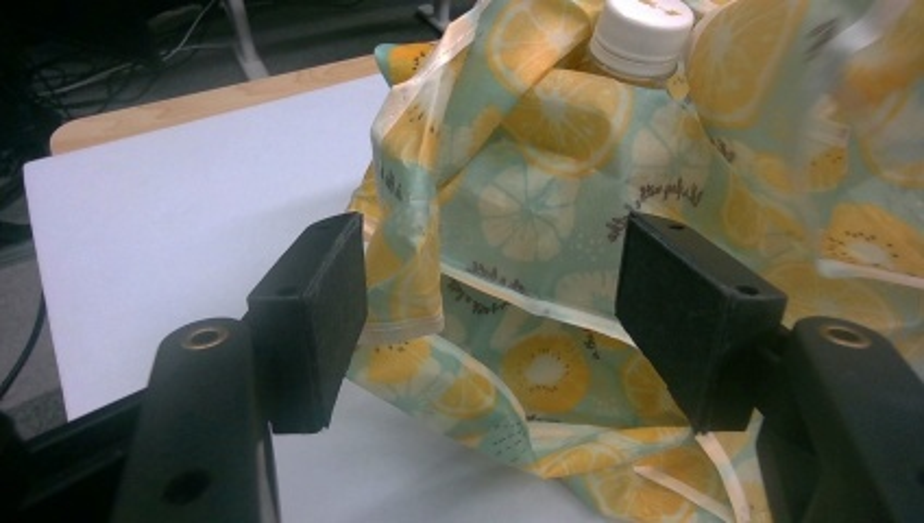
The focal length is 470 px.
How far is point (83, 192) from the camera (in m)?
0.304
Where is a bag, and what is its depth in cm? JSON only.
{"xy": [545, 219], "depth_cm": 16.7}
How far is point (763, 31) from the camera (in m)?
0.142
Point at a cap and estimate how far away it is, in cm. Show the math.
Pixel: (646, 27)
Edge pixels: (591, 39), (687, 39)
Apparent size = 687 − 591 = 96 px
Actual size ≈ 3.1 cm
Depth = focal length × actual size ÷ apparent size = 470 × 3.1 ÷ 96 = 15.2 cm
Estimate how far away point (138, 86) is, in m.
1.479
